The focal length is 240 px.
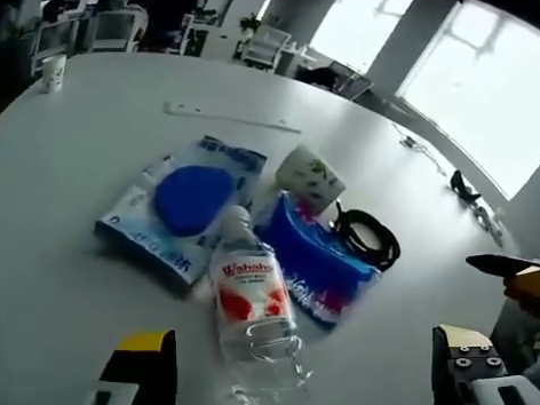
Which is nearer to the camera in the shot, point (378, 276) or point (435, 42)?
point (378, 276)

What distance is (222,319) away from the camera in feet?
0.474

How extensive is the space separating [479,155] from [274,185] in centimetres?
253.1

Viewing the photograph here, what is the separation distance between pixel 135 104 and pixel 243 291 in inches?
16.77

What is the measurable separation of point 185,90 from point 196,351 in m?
0.538

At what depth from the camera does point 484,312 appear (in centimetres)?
30.8

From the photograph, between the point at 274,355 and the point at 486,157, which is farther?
the point at 486,157

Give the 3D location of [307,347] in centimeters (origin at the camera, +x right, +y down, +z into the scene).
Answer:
(3.0, 12.6, 18.3)

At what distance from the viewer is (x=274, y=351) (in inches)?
4.95

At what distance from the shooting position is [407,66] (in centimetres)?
224.3

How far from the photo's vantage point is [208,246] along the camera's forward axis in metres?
0.219

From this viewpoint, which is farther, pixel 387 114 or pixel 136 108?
pixel 387 114

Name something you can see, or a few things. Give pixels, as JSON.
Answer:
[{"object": "clear water bottle", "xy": [251, 320]}]

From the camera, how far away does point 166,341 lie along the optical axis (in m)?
0.091

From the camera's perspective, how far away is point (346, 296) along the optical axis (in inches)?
8.53

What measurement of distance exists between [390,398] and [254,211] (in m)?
0.255

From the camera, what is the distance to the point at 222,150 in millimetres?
328

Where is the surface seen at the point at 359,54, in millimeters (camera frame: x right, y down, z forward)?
(1225, -2222, 2898)
